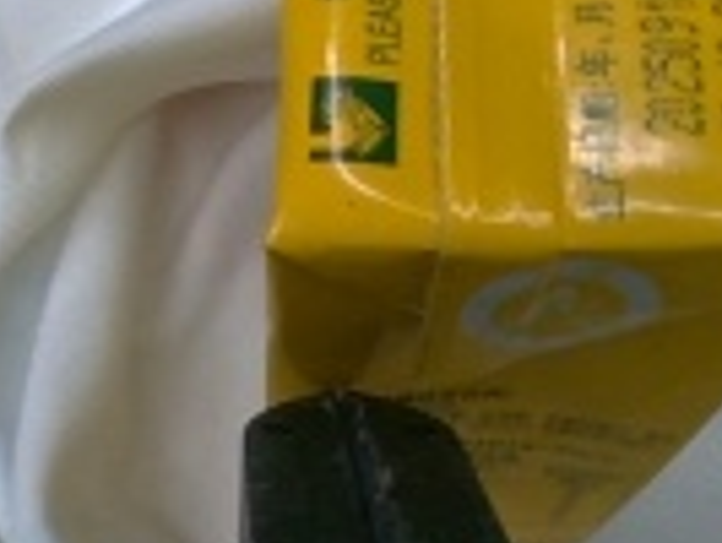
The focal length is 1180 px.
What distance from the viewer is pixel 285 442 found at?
93mm

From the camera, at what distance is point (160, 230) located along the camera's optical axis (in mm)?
188

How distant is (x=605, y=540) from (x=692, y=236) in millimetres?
88

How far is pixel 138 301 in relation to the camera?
6.99 inches

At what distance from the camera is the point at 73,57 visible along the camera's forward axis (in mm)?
160

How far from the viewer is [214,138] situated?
19.7 cm

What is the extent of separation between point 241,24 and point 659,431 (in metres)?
0.087

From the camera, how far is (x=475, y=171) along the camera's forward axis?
0.103 metres

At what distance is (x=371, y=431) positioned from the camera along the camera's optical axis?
0.307 ft

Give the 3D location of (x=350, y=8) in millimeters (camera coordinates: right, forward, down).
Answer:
(-1, 94, -20)

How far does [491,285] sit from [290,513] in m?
0.027

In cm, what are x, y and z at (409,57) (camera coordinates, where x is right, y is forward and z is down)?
(0.3, 9.5, -1.6)

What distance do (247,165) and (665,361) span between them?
0.375 ft

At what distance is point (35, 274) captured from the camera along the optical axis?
163 mm

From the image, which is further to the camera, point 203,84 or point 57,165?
point 203,84

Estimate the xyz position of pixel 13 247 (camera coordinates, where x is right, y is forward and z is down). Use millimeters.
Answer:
(-48, 160, -3)

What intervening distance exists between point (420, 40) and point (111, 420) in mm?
84

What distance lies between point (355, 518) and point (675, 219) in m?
0.039

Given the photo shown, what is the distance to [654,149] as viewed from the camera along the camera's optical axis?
10.4 cm
